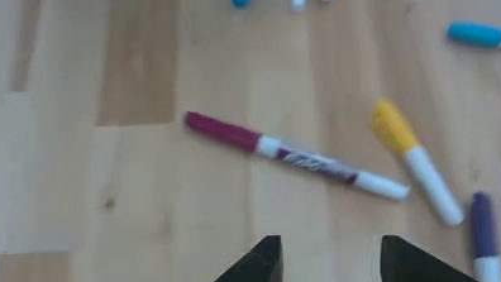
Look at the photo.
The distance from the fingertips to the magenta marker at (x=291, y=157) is 5.1 inches.
